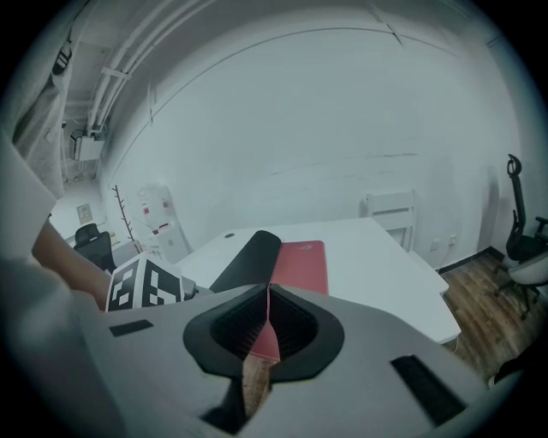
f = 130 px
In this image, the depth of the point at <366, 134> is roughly 22.8 inches.
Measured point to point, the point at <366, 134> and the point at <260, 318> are 37.1 inches apart.
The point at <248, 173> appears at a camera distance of 33.3 inches.
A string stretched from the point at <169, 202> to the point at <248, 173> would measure 37.6 inches.
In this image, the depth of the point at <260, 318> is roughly 3.6 inches.
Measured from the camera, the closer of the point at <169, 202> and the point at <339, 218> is the point at <339, 218>.
